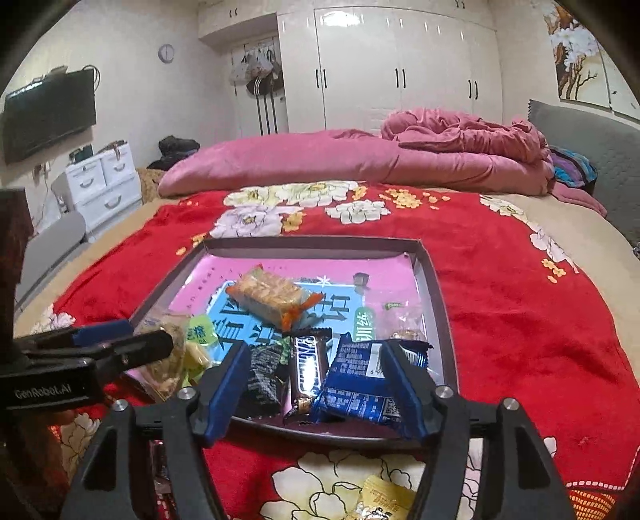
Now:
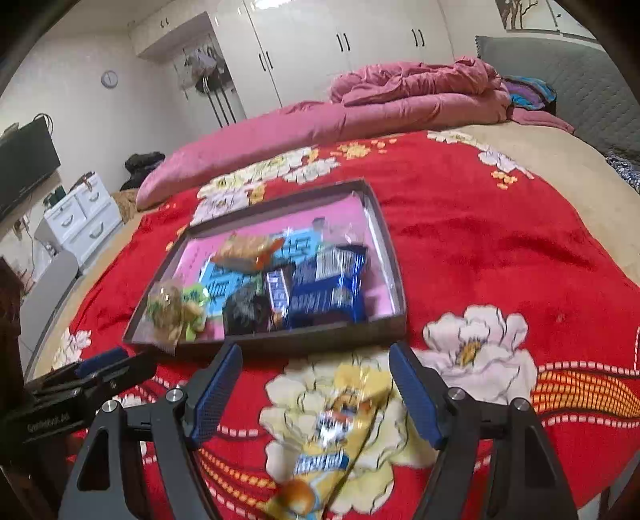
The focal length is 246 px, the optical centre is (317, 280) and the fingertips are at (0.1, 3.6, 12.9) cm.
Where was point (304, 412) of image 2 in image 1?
[316, 516]
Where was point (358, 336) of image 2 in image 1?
[395, 447]
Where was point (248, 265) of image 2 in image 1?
[272, 315]
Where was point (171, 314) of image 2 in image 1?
[169, 360]
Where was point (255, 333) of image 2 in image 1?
[272, 417]
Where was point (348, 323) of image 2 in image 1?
[389, 438]
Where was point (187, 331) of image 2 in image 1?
[184, 383]
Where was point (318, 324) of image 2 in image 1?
[356, 429]
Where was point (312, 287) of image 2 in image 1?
[359, 386]
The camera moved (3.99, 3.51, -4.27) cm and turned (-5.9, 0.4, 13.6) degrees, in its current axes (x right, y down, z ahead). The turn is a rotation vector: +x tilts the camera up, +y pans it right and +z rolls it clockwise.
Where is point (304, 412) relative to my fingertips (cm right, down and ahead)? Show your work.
Same point in image 1: (316, 516)
Lens distortion: too large to triangulate
Depth by eye ≈ 15.3 cm
Right of the camera ≈ -0.9 cm
Down from the camera ≈ 9.2 cm
From the fingertips = (right, down, depth) − fingertips = (-0.9, 9.2, 15.3) − (0.1, 3.6, 12.9) = (-1.0, 5.6, 2.4) cm
Between the fingers? no
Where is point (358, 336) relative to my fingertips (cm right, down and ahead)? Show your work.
Same point in image 1: (395, 447)
Lens distortion: too large to triangulate
Depth by eye ≈ 17.2 cm
Right of the camera ≈ 3.0 cm
Down from the camera ≈ 4.0 cm
From the fingertips = (right, down, depth) − fingertips = (3.0, 4.0, 17.2) − (0.1, 3.6, 12.9) = (2.9, 0.4, 4.3) cm
Between the fingers? no
